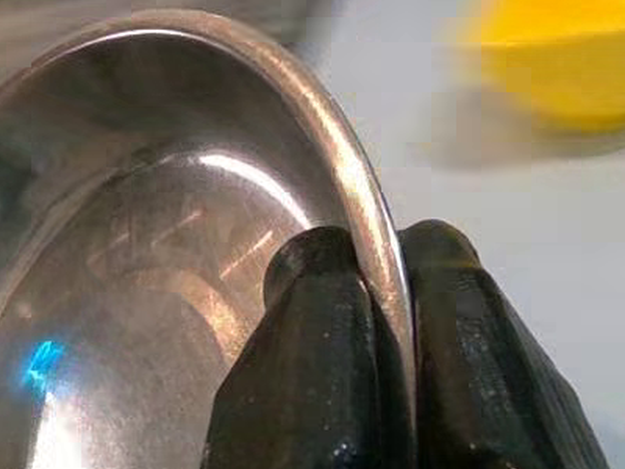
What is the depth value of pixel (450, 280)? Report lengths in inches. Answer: Approximately 2.9 in.
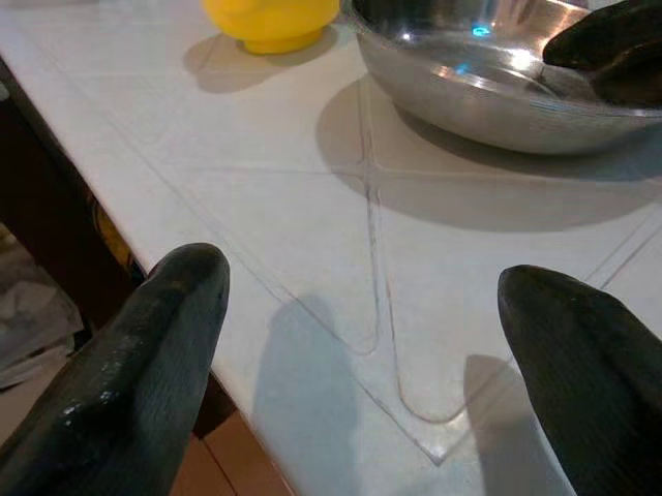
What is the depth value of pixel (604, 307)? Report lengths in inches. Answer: Approximately 2.9 in.
